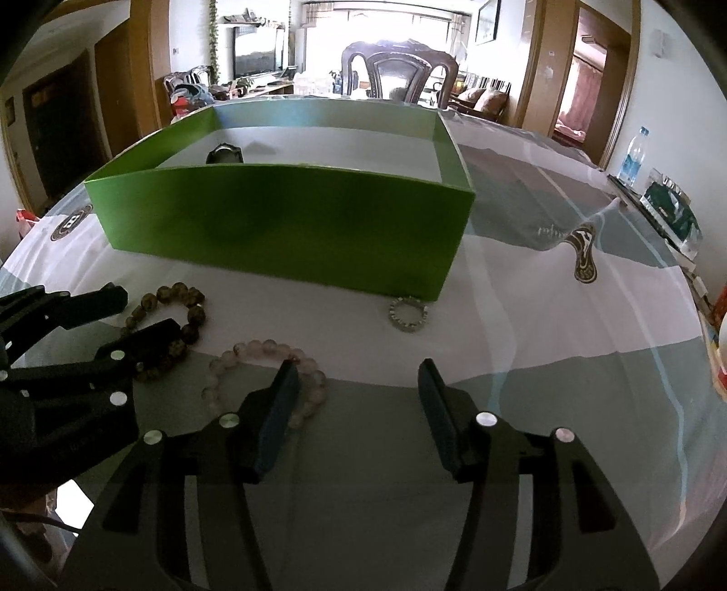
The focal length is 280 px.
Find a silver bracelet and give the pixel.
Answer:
(408, 314)

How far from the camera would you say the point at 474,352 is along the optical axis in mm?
142

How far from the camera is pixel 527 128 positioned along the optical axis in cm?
162.6

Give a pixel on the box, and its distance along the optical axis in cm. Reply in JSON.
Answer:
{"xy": [282, 218], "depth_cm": 13.4}

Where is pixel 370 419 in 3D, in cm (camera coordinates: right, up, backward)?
(0.5, -5.5, -11.7)

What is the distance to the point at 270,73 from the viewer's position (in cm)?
346.2

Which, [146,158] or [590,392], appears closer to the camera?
[590,392]

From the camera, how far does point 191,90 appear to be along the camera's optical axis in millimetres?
1984

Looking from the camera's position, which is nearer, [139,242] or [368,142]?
[139,242]

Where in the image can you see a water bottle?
(634, 157)

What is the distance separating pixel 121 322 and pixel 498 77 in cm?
340.8

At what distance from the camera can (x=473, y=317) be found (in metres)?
0.159

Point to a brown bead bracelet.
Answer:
(182, 318)

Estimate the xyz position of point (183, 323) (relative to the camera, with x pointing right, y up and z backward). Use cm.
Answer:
(-10.3, -1.6, -14.1)

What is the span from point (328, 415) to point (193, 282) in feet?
0.404

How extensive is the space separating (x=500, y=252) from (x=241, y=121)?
0.323m

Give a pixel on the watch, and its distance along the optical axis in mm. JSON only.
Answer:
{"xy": [224, 155], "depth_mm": 258}

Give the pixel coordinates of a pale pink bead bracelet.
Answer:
[268,368]

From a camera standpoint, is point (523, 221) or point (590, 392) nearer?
point (590, 392)

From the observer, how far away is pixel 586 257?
0.201 meters

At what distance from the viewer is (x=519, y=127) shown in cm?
165.8

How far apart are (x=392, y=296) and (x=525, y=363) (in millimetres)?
90

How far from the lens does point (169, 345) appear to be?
0.398 ft
